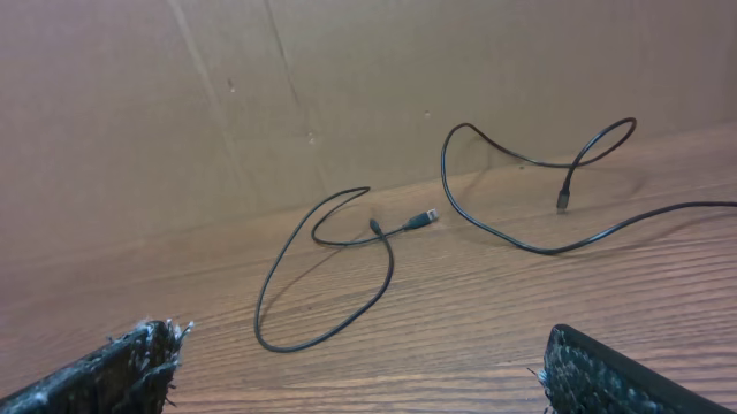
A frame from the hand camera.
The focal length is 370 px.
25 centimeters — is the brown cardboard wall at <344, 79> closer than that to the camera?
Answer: No.
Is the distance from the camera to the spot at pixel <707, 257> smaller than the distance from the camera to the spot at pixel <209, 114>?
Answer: Yes.
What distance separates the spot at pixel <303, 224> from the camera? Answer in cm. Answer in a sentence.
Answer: I'd say 60.1 centimeters.
